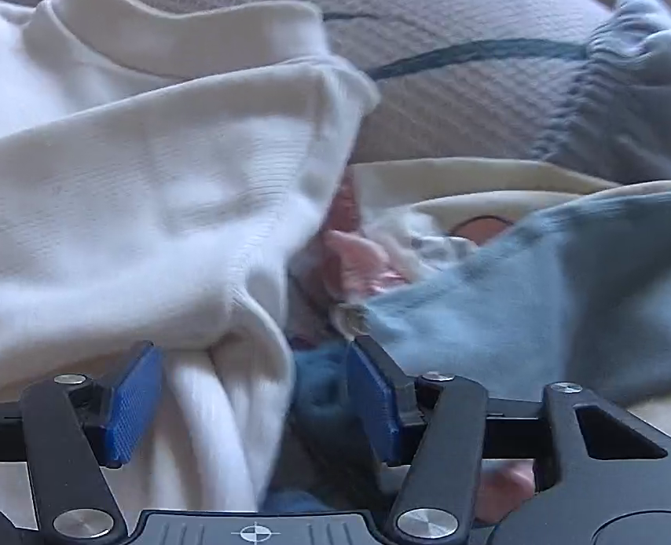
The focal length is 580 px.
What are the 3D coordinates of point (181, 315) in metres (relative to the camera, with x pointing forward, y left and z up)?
(0.175, 0.047, -0.014)

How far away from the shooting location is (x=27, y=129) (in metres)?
0.21

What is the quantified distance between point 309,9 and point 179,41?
71mm

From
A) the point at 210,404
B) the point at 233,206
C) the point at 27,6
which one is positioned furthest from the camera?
the point at 27,6

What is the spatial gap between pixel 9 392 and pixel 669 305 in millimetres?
260

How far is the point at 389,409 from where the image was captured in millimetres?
101

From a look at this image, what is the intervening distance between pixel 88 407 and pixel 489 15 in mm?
324

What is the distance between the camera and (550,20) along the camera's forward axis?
345 mm

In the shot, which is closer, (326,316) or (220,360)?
(220,360)

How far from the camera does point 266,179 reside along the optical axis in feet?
0.73

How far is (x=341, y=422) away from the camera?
0.19 meters

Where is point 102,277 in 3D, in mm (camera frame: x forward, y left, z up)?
(193, 81, -3)

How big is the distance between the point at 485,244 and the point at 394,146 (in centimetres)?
9.1

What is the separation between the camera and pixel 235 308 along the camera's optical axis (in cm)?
18.0

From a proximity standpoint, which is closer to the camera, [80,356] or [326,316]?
[80,356]

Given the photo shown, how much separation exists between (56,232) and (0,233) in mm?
23

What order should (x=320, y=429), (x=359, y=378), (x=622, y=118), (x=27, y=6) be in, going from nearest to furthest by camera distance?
(x=359, y=378) < (x=320, y=429) < (x=622, y=118) < (x=27, y=6)

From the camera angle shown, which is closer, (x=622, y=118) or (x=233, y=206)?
(x=233, y=206)

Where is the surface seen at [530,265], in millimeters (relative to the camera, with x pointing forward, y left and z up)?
(216, -75, 2)

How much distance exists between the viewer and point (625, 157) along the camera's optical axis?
0.848 ft

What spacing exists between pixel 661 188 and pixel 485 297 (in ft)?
0.36

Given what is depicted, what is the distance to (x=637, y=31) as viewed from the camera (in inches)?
12.31

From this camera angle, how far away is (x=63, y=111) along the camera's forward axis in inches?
10.54
